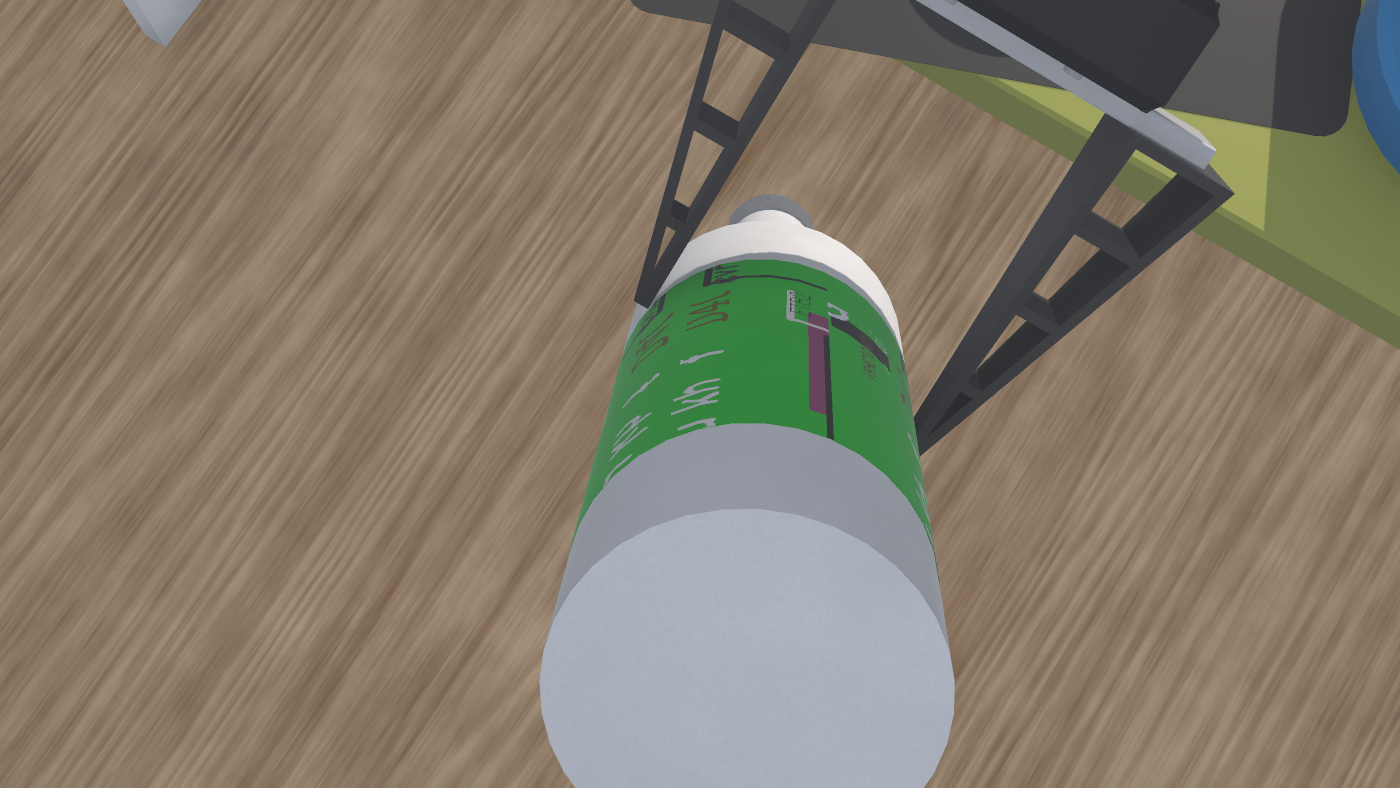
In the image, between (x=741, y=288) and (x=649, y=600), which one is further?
(x=741, y=288)

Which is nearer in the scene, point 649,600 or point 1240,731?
point 649,600

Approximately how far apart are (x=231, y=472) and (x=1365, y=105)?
905mm

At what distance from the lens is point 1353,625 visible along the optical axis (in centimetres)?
132.4

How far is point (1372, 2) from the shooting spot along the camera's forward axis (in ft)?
2.302

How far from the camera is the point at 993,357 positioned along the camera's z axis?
470 mm

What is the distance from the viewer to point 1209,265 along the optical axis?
1394mm

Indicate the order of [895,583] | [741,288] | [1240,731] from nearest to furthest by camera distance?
[895,583]
[741,288]
[1240,731]

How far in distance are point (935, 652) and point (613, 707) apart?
0.060 meters

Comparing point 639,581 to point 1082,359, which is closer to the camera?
point 639,581

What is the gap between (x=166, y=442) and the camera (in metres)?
1.357

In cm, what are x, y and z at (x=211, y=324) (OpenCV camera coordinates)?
(-37.3, -5.3, 138.0)

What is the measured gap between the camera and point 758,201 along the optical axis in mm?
599

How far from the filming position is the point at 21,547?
1336mm

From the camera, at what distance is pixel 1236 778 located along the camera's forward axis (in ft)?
4.252

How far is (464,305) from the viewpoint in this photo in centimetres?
138.4

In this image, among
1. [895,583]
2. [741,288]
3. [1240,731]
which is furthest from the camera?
[1240,731]

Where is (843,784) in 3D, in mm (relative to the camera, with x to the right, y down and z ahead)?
(27, 73, 337)

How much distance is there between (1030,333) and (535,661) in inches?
35.57

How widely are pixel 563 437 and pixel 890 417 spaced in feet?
3.202

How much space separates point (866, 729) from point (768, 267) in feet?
0.496

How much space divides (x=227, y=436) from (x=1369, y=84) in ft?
2.998

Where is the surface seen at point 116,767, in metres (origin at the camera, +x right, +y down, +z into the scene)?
(-0.418, 0.268, 1.296)
